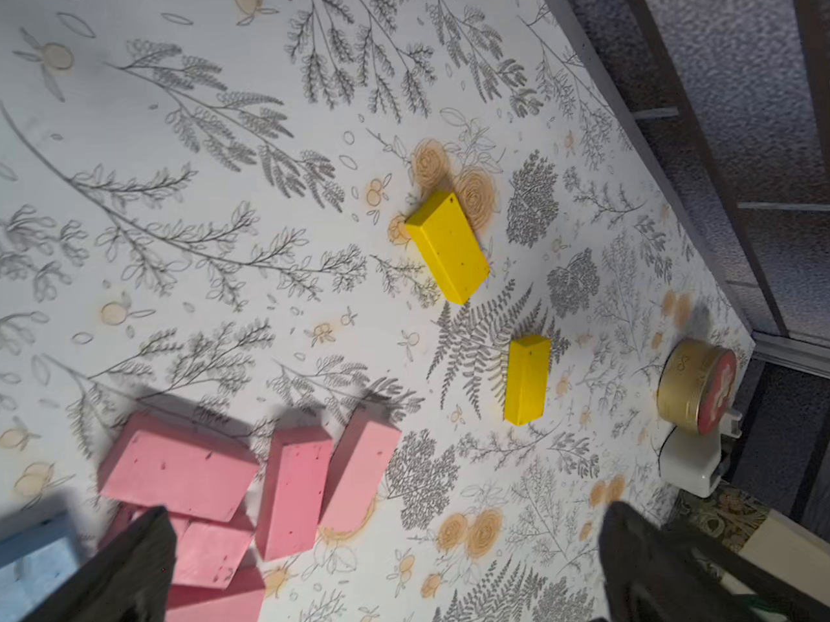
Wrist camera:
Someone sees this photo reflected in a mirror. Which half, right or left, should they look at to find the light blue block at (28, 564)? right
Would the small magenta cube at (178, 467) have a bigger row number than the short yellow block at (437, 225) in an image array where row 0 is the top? yes
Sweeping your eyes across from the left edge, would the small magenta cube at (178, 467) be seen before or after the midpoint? before
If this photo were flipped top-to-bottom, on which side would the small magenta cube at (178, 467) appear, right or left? left
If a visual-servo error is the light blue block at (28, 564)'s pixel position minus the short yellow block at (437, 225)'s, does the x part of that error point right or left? left
